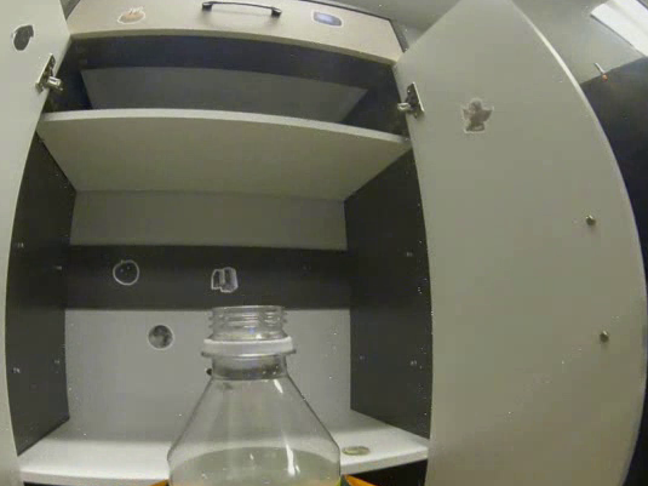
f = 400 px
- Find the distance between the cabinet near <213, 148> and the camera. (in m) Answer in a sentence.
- The cabinet near <213, 148> sits 0.468 metres from the camera.
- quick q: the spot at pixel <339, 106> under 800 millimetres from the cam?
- Yes.
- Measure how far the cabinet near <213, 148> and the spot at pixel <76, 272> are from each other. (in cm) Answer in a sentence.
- The distance of the cabinet near <213, 148> from the spot at pixel <76, 272> is about 30.3 centimetres.
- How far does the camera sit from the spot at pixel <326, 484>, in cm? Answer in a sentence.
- Looking through the camera, the spot at pixel <326, 484> is about 9.7 centimetres away.
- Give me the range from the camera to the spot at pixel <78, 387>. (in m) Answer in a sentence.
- The range from the camera to the spot at pixel <78, 387> is 0.456 metres.
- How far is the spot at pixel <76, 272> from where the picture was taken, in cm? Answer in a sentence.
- In this image, the depth of the spot at pixel <76, 272> is roughly 50.6 centimetres.
